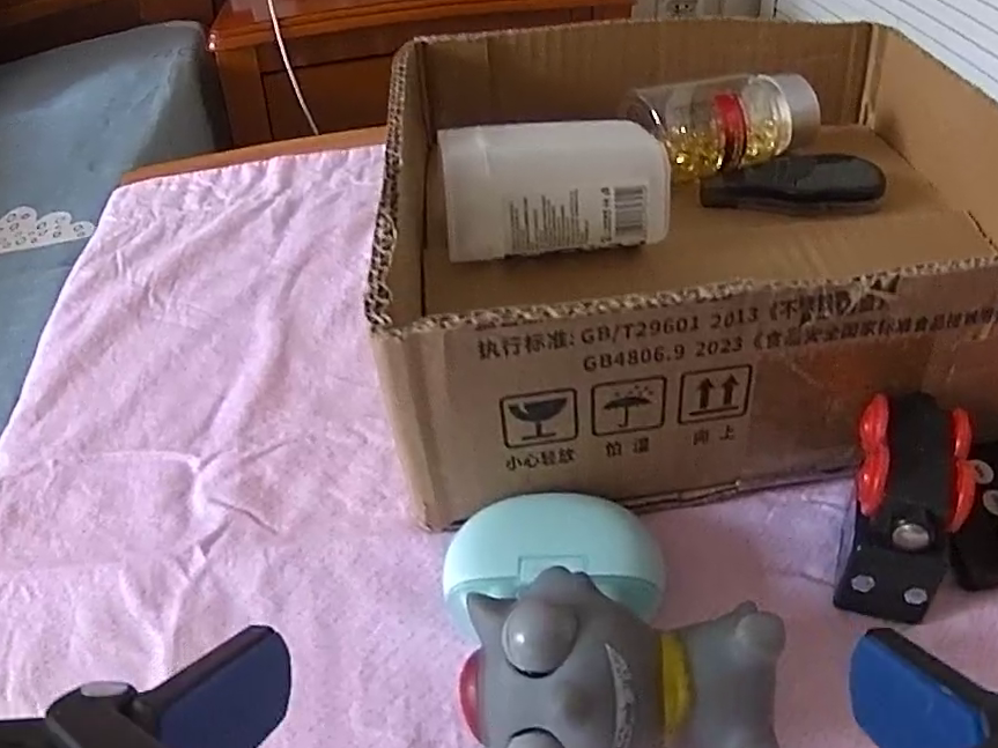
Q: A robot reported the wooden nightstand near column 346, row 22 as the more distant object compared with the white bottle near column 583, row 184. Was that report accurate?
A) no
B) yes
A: B
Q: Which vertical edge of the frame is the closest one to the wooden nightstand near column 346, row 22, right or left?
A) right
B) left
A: B
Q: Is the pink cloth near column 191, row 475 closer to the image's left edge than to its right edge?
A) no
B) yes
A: B
